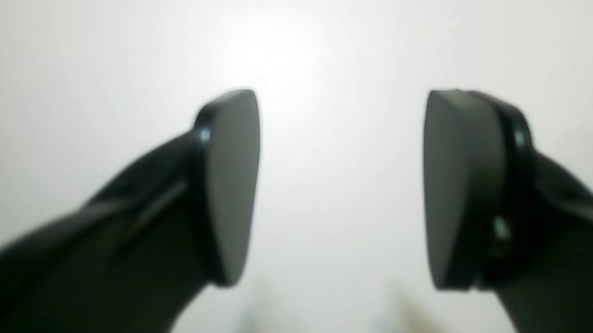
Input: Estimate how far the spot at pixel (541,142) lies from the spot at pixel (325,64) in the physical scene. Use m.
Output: About 0.095m apart.
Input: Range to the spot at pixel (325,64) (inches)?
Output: Estimated at 7.7in.
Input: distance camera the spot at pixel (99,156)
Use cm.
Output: Estimated at 18.8cm.
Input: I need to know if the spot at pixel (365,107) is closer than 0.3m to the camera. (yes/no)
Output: yes
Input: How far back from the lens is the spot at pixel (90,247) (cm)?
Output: Roughly 6.7cm.
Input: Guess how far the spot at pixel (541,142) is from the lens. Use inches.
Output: It's 7.1in away.
